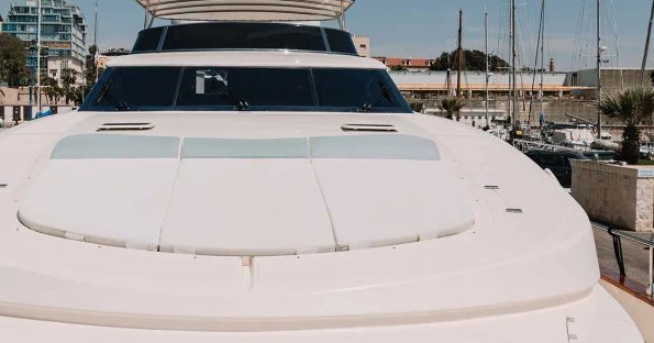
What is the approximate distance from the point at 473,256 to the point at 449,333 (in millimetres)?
310

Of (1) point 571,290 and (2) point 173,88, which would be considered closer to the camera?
(1) point 571,290

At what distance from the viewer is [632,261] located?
33.2ft

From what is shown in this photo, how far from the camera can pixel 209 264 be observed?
2.31 m

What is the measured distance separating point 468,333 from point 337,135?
1.16 m

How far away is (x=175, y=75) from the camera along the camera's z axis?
14.4 ft

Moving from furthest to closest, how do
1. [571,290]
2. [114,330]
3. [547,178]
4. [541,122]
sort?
[541,122] → [547,178] → [571,290] → [114,330]

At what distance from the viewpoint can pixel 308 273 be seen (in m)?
2.30

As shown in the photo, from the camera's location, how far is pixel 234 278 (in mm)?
2248

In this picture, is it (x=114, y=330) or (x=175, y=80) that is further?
(x=175, y=80)

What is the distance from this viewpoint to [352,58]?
4758 mm

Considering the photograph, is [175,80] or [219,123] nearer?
[219,123]

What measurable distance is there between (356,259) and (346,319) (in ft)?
0.74

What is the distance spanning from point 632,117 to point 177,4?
14031mm

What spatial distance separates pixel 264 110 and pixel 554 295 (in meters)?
2.21

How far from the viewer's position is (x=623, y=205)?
1385 cm

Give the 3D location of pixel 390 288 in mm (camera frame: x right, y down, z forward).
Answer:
(196, 369, 2290)

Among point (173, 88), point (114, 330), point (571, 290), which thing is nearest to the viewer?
point (114, 330)

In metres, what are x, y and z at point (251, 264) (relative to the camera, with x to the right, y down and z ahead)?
(-0.25, 0.31, 2.35)

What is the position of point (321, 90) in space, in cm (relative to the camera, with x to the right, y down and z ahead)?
(-4, -52, 451)

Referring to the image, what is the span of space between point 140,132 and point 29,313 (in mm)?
1249

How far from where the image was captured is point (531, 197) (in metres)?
3.06

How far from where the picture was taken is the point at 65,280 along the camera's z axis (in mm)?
2170
